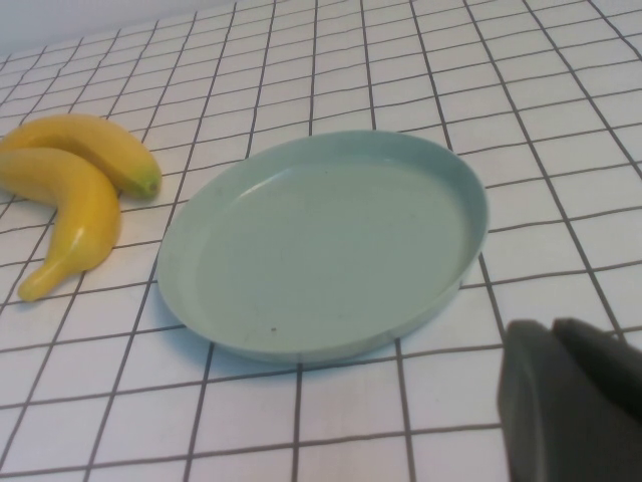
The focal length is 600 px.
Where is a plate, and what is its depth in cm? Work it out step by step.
Pixel: (331, 241)
Endpoints: (161, 289), (487, 207)
Size in the image = sqrt((487 - 161)^2 + (289 - 207)^2) = 336 px
True size ≈ 17.9 cm
Distance from the camera = focal length * true size / size in the image = 600 * 17.9 / 336 = 32.0 cm
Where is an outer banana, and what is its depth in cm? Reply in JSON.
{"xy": [50, 176], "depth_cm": 40.9}
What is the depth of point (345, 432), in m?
0.25
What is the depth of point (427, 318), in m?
0.28
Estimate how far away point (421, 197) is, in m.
0.36
